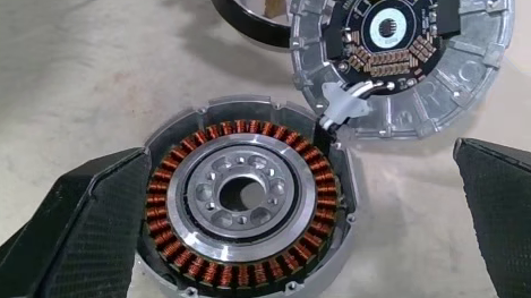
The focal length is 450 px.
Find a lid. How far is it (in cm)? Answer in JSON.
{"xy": [402, 9], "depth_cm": 17.3}
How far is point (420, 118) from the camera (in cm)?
16.7
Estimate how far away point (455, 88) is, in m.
0.16
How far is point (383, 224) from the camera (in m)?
0.19
